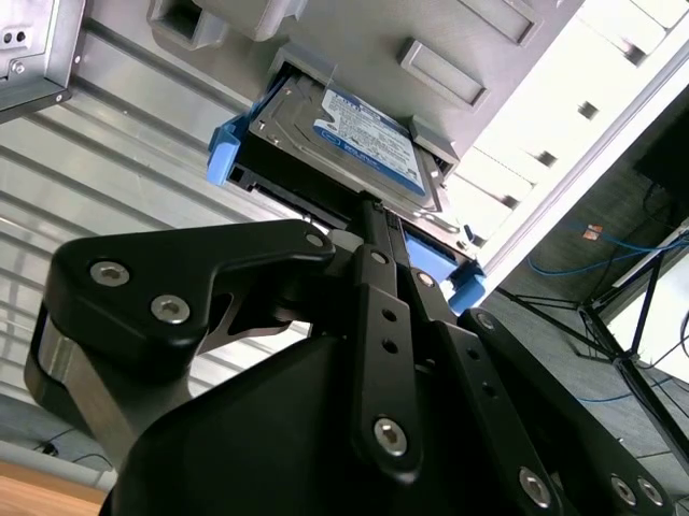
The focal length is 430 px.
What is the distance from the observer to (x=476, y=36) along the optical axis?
256mm

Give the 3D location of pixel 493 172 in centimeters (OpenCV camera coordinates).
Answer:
(11.0, -6.1, 31.2)

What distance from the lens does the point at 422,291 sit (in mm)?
118

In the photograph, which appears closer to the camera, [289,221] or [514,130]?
[289,221]

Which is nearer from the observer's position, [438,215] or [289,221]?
[289,221]

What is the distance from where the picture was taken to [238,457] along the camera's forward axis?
2.30 inches

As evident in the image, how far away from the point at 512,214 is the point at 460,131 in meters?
0.09

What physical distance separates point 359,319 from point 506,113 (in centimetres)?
25.3

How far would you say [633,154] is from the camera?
3.677 feet

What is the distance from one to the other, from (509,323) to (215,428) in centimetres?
149.3

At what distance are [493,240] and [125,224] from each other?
300 mm

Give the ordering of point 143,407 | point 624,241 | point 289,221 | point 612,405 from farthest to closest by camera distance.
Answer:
point 612,405 > point 624,241 > point 289,221 > point 143,407

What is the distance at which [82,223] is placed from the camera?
1.140 ft

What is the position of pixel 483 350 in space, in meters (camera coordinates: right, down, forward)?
(0.032, 0.022, 0.097)

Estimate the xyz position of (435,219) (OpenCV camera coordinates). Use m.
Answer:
(0.038, -0.015, 0.177)

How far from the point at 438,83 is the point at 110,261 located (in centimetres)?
24.1

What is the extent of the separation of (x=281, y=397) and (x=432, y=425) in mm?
29

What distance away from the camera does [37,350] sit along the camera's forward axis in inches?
3.22

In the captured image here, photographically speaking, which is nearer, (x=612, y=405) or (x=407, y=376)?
(x=407, y=376)

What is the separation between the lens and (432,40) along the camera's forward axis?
0.848 feet

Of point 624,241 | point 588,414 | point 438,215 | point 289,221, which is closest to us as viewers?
point 588,414

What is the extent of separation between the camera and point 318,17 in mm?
256

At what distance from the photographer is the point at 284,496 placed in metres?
0.06
